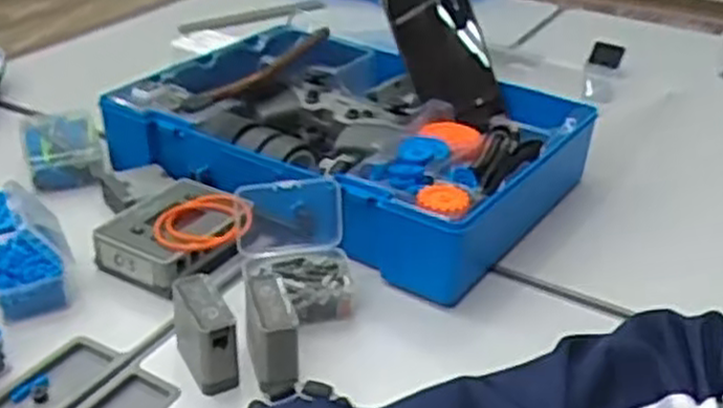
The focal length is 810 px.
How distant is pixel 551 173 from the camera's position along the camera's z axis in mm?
644

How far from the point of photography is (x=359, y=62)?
819mm

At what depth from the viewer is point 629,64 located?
3.246 feet

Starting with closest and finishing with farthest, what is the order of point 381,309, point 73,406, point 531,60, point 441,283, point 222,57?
point 73,406 < point 381,309 < point 441,283 < point 222,57 < point 531,60

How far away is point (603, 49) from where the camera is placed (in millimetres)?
995

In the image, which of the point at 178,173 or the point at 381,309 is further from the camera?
the point at 178,173

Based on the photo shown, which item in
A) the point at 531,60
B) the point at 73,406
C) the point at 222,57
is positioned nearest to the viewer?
the point at 73,406

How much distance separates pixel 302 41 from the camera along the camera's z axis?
862 millimetres

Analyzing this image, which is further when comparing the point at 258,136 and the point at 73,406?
the point at 258,136

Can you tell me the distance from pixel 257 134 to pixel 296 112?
5.8 cm

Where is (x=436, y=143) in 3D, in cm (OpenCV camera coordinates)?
(5.9, -4.8, 64.6)

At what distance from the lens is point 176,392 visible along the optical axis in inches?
19.51

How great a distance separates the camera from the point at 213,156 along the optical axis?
64.8cm

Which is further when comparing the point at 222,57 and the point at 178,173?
the point at 222,57

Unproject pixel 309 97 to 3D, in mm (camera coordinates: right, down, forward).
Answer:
(-47, -96, 728)

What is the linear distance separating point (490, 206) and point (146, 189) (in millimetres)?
285

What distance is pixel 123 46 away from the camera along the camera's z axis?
1.01 m

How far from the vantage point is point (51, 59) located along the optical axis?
41.29 inches

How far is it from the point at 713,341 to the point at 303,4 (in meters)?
1.02

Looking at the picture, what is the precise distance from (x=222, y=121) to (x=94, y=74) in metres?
0.44

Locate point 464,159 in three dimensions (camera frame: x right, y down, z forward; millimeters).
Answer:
(82, -35, 652)

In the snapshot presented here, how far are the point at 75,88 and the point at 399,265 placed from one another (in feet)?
2.08

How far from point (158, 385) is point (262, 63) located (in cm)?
45.8
